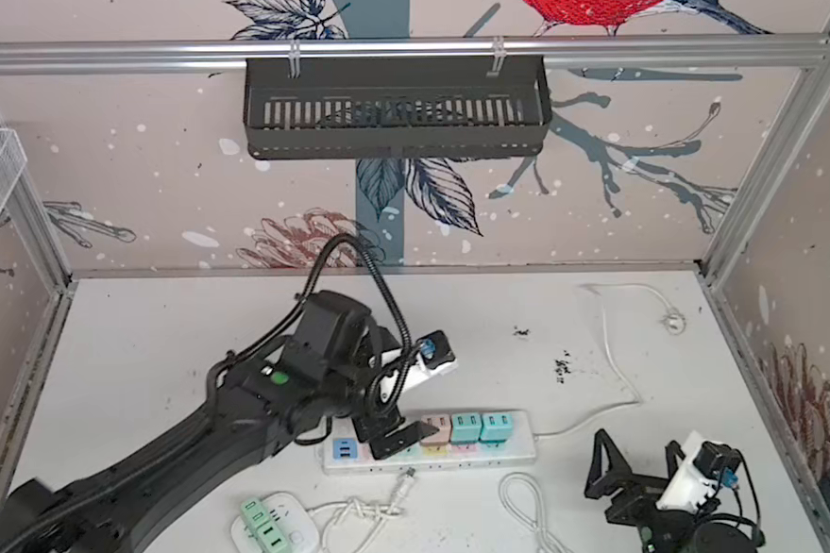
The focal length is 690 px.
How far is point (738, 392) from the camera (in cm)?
107.3
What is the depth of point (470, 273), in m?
1.264
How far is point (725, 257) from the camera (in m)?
1.224
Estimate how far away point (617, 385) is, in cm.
107.6
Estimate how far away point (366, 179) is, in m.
1.143
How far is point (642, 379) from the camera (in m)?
1.080
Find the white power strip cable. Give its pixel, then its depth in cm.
(600, 377), 108.3 cm
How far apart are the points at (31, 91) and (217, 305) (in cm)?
43.5
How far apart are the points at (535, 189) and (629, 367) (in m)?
0.333
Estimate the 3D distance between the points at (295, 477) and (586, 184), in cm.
67.6
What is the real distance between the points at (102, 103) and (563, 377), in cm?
81.8
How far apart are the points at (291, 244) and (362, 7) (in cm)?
43.4
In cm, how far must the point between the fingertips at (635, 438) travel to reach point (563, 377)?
27.0
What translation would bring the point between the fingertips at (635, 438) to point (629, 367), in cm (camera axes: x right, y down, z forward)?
10.5, -6.9, 27.5
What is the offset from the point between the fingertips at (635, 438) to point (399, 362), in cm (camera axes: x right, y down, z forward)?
-28.8, -9.6, -11.5
